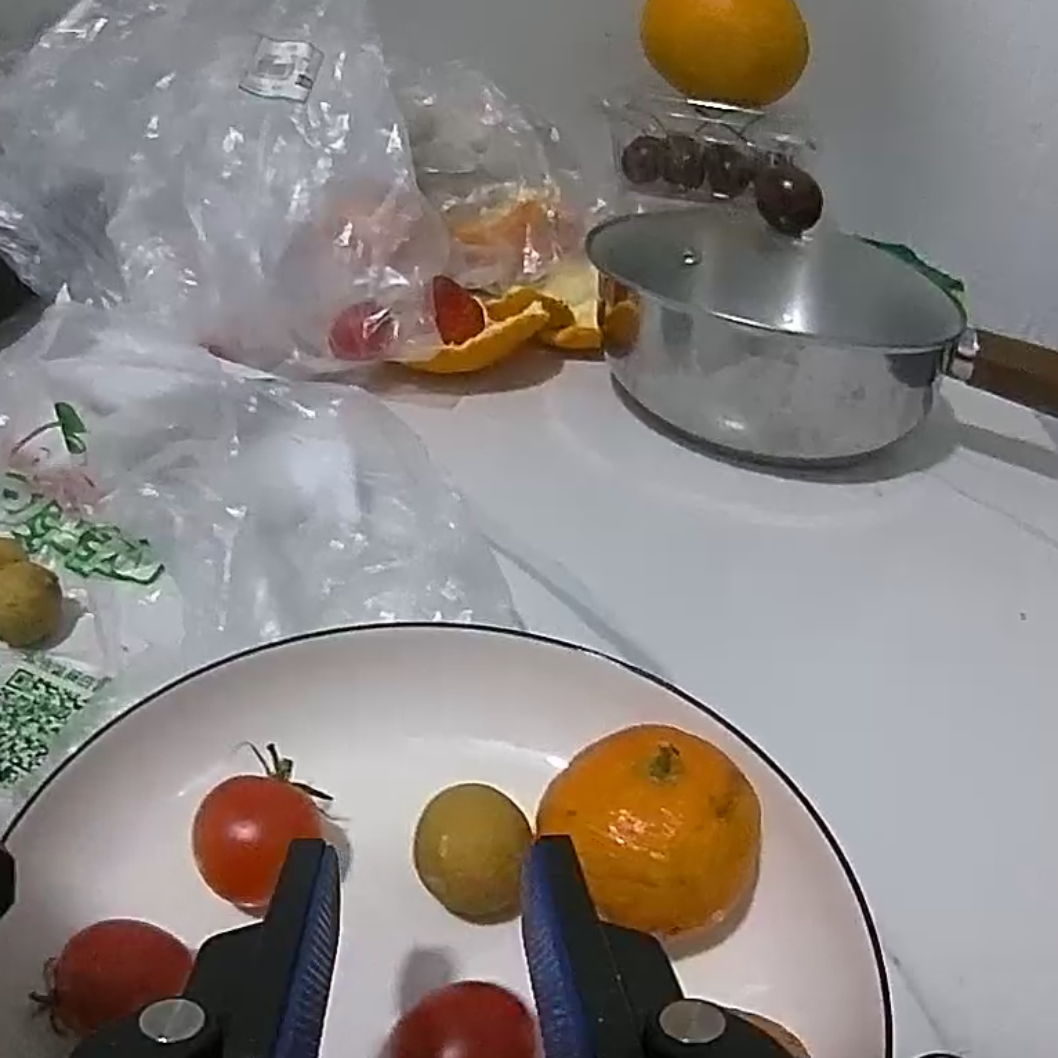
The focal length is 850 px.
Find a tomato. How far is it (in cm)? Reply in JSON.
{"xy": [463, 1053], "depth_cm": 13.0}
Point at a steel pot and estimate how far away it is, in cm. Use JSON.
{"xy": [781, 355], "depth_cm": 27.3}
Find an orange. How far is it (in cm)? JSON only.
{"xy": [725, 31], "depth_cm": 34.5}
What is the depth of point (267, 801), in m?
0.168
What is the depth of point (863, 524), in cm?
28.8
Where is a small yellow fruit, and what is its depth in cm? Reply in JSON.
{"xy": [473, 850], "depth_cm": 16.1}
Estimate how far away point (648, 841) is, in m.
0.146
